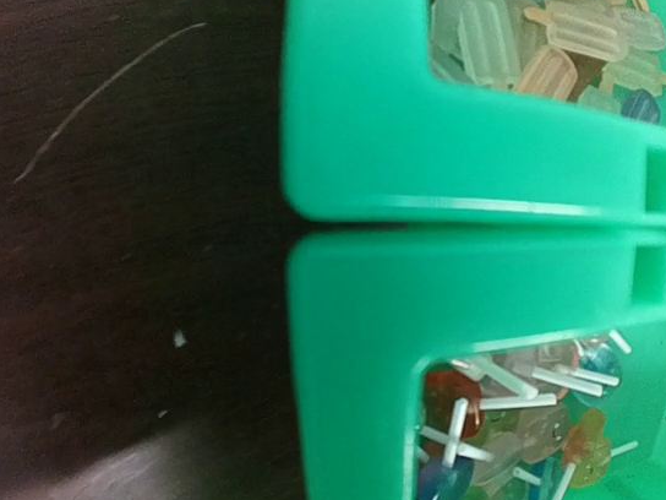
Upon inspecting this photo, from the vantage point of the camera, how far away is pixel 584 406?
0.387 ft

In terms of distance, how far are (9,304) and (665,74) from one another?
0.211 metres

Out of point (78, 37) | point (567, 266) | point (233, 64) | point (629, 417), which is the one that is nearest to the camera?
point (567, 266)

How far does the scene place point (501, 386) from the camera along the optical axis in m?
0.106

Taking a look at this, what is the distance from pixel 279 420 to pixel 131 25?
0.380 ft

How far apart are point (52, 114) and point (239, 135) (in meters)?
0.045

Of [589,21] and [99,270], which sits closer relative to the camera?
[99,270]

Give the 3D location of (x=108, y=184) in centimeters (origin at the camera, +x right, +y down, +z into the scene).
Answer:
(-4.9, -1.5, 8.1)

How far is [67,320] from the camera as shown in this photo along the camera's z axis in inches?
3.14

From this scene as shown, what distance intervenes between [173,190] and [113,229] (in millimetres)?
17

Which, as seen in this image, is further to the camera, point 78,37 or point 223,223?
point 223,223

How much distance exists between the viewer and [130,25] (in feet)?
0.248

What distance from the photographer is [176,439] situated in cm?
10.0

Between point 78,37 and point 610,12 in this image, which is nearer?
point 78,37

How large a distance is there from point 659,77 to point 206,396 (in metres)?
0.184

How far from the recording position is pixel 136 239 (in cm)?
8.7

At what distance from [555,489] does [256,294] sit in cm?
12.3

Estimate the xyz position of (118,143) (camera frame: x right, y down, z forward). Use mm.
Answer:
(-47, -24, 81)

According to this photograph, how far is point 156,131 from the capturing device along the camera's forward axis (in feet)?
0.280

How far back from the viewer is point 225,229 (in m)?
0.100

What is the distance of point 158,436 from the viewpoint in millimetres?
97

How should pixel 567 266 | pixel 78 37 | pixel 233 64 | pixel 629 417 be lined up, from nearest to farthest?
pixel 567 266, pixel 78 37, pixel 233 64, pixel 629 417

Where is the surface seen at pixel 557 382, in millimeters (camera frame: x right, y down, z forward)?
(71, 41, 112)
